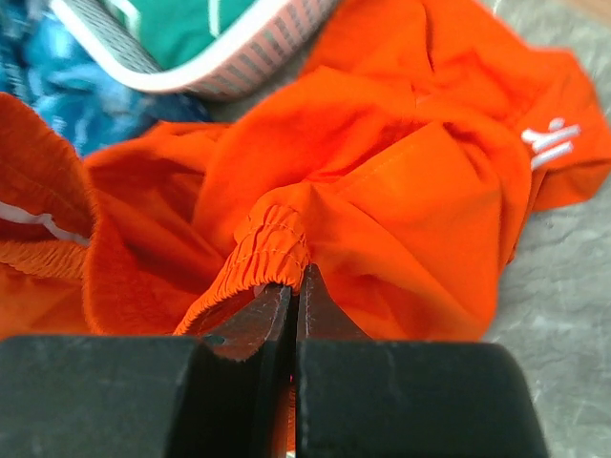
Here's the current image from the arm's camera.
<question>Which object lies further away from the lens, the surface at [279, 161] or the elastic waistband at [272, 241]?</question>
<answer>the surface at [279, 161]</answer>
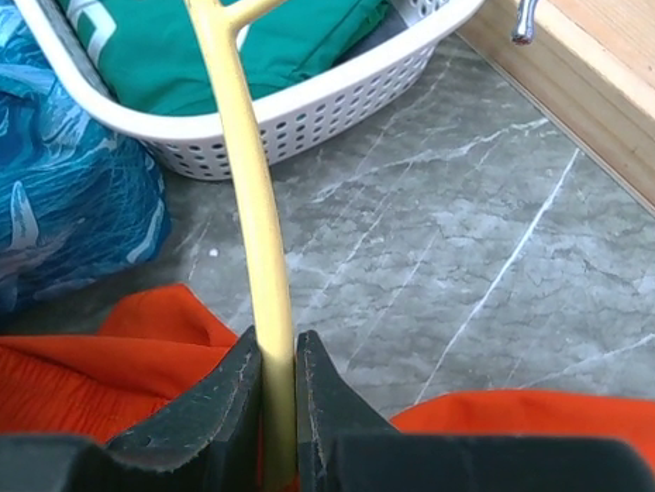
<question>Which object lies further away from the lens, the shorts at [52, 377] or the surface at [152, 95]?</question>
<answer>the surface at [152, 95]</answer>
